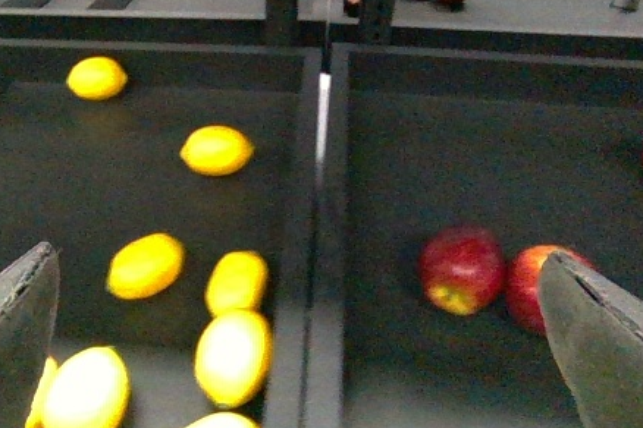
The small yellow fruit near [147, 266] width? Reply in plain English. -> The small yellow fruit near [147, 266] is roughly 7.2 centimetres across.
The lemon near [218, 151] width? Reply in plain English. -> The lemon near [218, 151] is roughly 6.7 centimetres across.
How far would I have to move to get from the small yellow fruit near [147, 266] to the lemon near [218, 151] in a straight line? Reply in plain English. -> The small yellow fruit near [147, 266] and the lemon near [218, 151] are 20.4 centimetres apart.
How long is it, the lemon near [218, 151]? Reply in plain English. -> Along its longest axis, the lemon near [218, 151] measures 9.5 centimetres.
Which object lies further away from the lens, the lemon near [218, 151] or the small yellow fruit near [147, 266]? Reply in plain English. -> Seen from the camera, of the lemon near [218, 151] and the small yellow fruit near [147, 266] the further one is the lemon.
